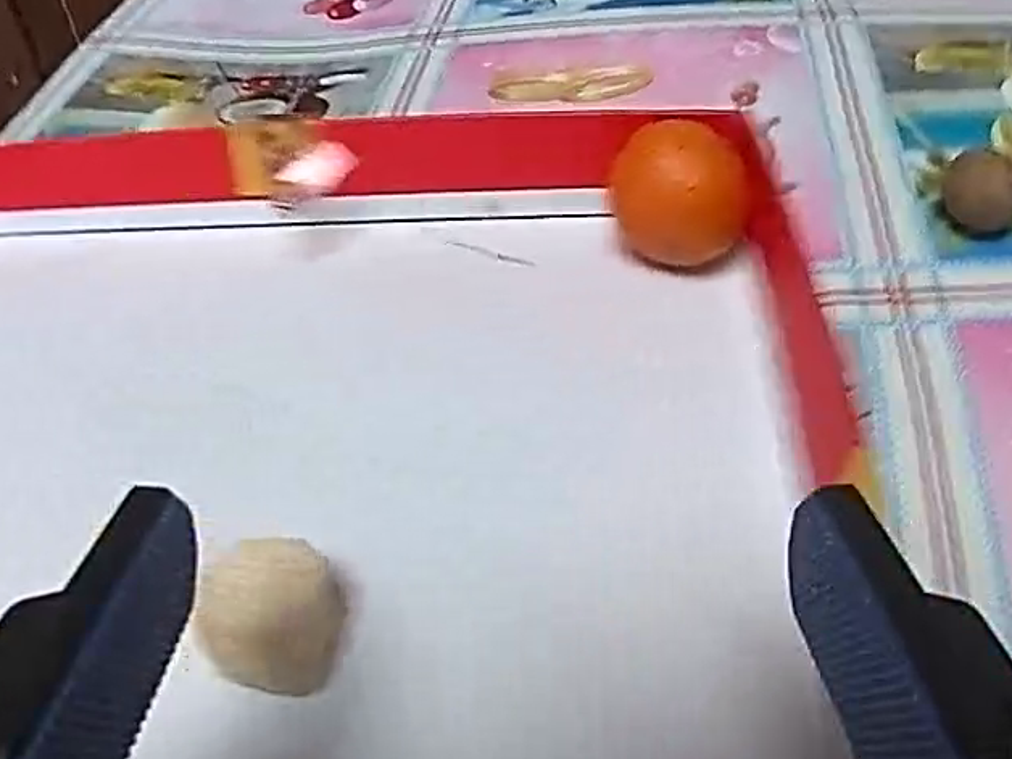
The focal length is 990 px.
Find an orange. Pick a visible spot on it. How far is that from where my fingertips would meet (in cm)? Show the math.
Where the fingertips would meet: at (485, 507), depth ≈ 13.1 cm
Orange: at (680, 179), depth ≈ 22.0 cm
Ahead = object depth - fingertip depth = 22.0 - 13.1 = 8.9 cm
Right of the fingertips ≈ 4.4 cm
Down from the fingertips ≈ -5.0 cm
Distance = sqrt(ahead^2 + right^2 + down^2) = sqrt(8.9^2 + 4.4^2 + (-5.0)^2) = 11.1 cm
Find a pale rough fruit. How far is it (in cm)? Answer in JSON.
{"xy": [269, 608], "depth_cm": 15.0}
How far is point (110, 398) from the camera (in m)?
0.220
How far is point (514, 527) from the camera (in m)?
0.180
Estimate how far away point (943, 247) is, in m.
0.231
